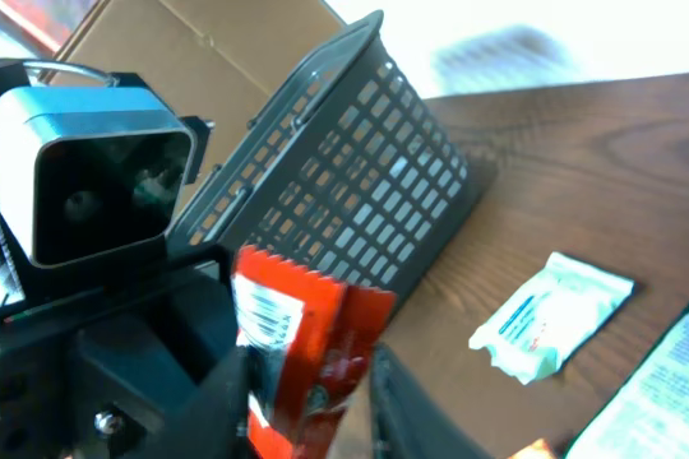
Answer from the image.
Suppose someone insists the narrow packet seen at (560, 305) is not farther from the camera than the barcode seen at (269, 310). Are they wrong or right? wrong
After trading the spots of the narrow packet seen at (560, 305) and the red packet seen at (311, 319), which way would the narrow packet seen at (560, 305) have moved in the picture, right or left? left
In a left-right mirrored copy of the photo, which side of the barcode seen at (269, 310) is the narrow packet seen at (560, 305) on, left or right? left
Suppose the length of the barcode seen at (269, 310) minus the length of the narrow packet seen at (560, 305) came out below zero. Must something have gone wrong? no
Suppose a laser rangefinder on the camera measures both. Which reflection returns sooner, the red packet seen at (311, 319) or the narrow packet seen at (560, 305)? the red packet
